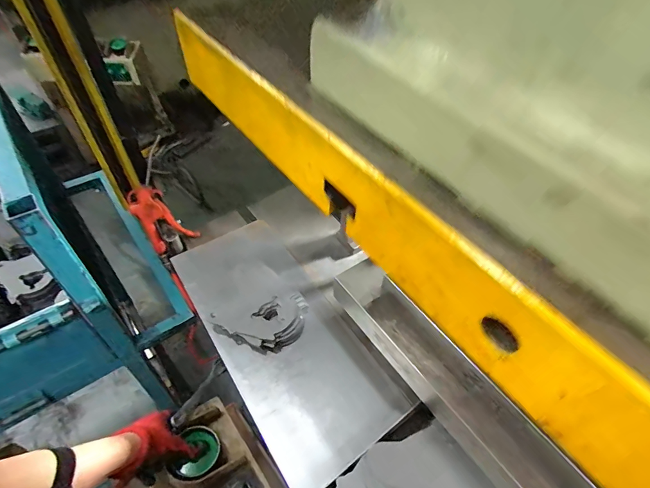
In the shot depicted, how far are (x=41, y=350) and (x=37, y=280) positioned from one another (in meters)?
0.22

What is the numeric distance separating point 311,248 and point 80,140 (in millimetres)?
2106

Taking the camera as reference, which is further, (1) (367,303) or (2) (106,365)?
(2) (106,365)

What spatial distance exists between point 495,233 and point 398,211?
0.192ft

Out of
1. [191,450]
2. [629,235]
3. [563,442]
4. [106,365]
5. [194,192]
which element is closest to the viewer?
[629,235]

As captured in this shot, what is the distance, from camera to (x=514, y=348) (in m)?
0.22

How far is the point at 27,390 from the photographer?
737 millimetres

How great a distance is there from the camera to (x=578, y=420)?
7.88 inches

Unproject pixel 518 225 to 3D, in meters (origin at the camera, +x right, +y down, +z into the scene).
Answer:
(0.102, -0.010, 0.207)

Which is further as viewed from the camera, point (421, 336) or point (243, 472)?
point (243, 472)

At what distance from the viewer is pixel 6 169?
3.443ft

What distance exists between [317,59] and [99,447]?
500mm

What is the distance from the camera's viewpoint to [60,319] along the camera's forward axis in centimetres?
67.2

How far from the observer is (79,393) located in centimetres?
136.3

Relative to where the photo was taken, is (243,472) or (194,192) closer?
(243,472)

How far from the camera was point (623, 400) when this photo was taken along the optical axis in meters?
0.18

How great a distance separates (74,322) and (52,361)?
109 mm

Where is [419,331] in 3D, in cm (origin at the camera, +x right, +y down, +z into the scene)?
(12.0, 11.2, 50.2)

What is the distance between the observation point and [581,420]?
0.651ft

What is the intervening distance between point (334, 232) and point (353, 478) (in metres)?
0.46

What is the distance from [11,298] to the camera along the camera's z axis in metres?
0.82

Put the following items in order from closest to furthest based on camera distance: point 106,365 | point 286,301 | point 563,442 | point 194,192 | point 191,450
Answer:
1. point 563,442
2. point 191,450
3. point 286,301
4. point 106,365
5. point 194,192

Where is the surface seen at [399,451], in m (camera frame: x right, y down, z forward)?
(0.092, 0.257, 0.485)
